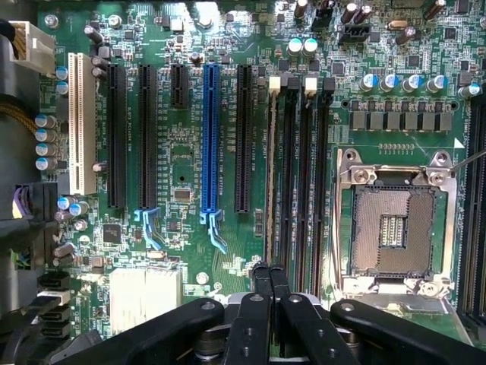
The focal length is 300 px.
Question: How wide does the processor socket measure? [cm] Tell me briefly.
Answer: Somewhere near 7.7cm.

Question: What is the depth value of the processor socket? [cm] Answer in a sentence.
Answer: That's 18.9cm.

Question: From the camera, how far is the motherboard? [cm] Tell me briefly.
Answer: Looks like 19.4cm.

